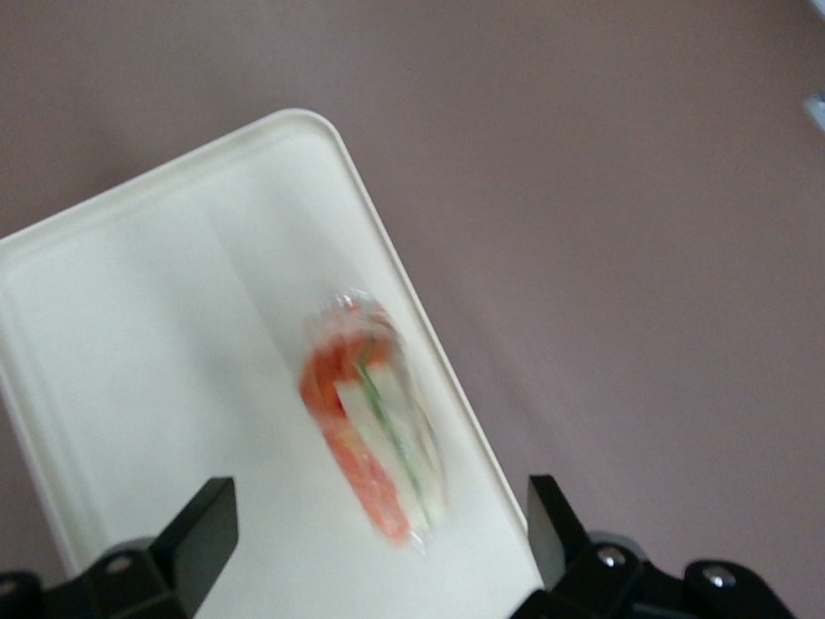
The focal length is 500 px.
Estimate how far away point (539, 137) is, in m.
0.345
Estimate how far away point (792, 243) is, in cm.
33.6
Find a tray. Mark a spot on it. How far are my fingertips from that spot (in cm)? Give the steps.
Where the fingertips would meet: pixel (386, 480), depth: about 15.5 cm
Tray: pixel (156, 302), depth: about 32.9 cm
Forward = object depth - fingertip depth = 32.9 - 15.5 = 17.4 cm
Right of the fingertips: about -16.5 cm
Down from the fingertips: about -5.8 cm
Distance = sqrt(forward^2 + right^2 + down^2) = sqrt(17.4^2 + (-16.5)^2 + (-5.8)^2) = 24.7 cm
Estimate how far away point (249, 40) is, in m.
0.354
